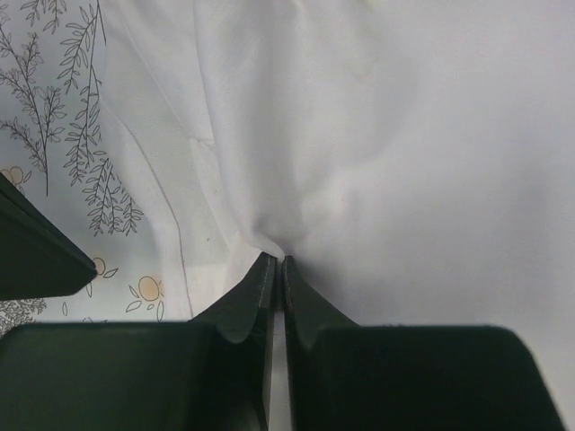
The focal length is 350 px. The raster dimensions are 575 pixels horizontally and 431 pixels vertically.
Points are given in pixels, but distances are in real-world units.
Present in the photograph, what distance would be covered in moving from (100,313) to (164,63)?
12.9 centimetres

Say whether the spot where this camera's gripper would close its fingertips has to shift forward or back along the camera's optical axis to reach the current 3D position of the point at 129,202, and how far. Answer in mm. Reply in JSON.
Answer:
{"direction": "forward", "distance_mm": 22}

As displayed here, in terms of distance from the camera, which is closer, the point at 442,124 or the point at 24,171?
the point at 442,124

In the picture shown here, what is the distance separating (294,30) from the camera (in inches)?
5.70

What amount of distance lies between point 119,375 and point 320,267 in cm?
12.9

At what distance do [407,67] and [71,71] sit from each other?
15.4 cm

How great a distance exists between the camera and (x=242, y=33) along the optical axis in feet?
0.461

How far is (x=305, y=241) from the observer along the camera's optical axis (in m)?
0.156

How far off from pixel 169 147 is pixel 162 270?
6.0 centimetres

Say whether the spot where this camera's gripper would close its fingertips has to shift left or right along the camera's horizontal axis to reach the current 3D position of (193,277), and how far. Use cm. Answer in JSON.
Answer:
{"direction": "left", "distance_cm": 4.1}

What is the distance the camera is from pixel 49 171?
0.576 feet

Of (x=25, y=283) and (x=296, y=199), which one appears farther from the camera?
(x=296, y=199)

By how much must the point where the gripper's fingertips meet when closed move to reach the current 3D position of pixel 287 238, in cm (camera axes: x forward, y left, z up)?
(0.8, -0.5, 0.9)

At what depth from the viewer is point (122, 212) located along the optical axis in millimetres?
172

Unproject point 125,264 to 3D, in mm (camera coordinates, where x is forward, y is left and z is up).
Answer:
(176, 78, -23)

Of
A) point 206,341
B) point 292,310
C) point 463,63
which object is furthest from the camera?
point 463,63

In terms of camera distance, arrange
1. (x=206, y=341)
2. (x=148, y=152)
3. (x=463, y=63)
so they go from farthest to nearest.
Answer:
1. (x=148, y=152)
2. (x=463, y=63)
3. (x=206, y=341)

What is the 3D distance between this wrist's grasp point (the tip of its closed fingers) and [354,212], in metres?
0.039

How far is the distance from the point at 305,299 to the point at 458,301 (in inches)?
3.61

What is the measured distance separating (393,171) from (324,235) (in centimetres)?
3.9

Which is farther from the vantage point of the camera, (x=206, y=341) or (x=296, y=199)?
(x=296, y=199)

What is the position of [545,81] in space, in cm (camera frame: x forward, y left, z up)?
(13.3, -10.1, 5.2)

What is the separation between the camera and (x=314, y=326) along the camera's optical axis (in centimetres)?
7.5

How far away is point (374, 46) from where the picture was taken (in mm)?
143

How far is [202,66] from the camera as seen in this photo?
0.143 metres

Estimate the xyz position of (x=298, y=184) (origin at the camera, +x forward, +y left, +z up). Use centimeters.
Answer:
(15.5, -0.8, 1.5)

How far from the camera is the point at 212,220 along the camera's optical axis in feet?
0.544
